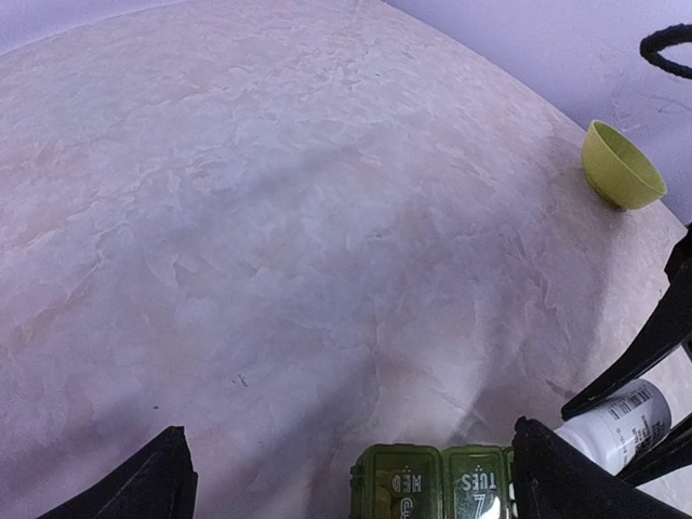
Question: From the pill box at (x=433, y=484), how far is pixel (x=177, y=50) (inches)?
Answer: 14.3in.

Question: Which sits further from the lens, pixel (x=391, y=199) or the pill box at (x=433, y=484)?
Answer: Pixel (x=391, y=199).

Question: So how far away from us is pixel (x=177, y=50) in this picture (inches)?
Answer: 11.2in.

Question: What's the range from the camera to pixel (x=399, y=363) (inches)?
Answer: 6.6in.

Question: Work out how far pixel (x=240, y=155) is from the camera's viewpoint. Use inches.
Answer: 8.7in.

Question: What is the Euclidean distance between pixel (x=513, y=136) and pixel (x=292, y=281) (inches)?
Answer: 11.4in.

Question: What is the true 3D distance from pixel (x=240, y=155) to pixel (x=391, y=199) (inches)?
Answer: 3.8in.

